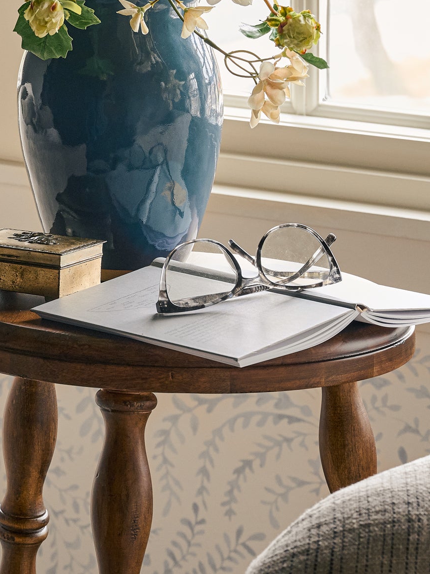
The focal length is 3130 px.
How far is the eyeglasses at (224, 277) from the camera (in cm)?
283.4
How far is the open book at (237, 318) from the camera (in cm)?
273.9
